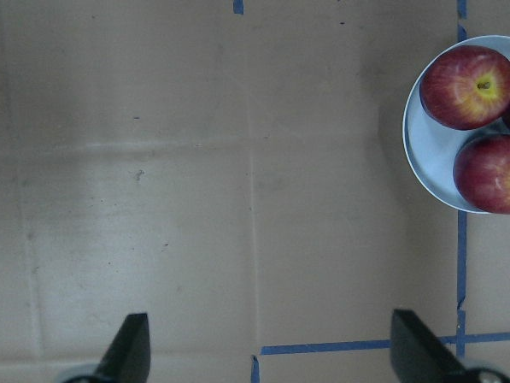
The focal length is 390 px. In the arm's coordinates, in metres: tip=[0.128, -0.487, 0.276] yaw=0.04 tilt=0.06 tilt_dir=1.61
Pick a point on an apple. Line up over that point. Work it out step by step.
Apple: pixel (465, 85)
Going straight down, the gripper lands at: (250, 222)
Gap right in the image ≈ 0.191 m
Gap up in the image ≈ 0.130 m
Image right, in the arm's axes = (cos(yaw), sin(yaw)) = (cos(0.04), sin(0.04)) = (0.999, 0.040)
Image up, in the arm's axes = (-sin(yaw), cos(yaw)) = (-0.040, 0.999)
Move = gap right · image right + gap up · image up = 0.191 · (0.999, 0.040) + 0.130 · (-0.040, 0.999) = (0.186, 0.138) m
Target = tip + move = (0.128, -0.487) + (0.186, 0.138) = (0.314, -0.349) m
Distance to move = √(0.186² + 0.138²) = 0.232 m
Already lined up (within 0.02 m)? 0.232 ≥ 0.02, so no
